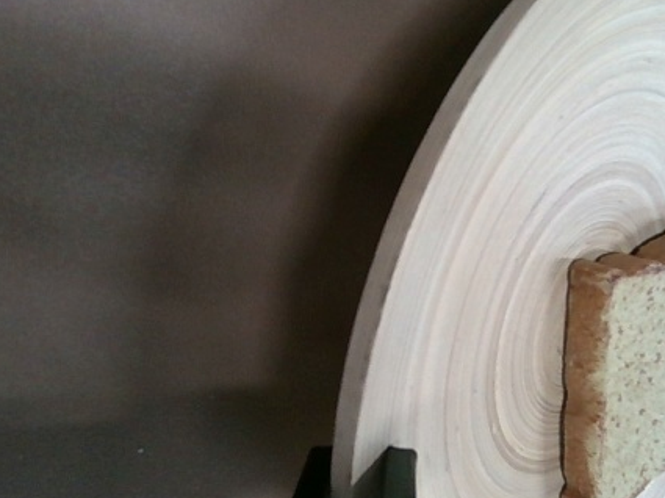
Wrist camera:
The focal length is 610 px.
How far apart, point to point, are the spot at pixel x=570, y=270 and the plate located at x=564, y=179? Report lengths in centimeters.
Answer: 3.9
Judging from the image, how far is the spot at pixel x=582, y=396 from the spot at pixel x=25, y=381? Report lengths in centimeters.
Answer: 19.2
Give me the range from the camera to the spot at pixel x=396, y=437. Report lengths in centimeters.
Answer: 14.7
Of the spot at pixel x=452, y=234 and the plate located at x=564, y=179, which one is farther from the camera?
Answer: plate located at x=564, y=179
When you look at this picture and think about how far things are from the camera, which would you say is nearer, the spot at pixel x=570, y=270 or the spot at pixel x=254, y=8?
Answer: spot at pixel x=254, y=8
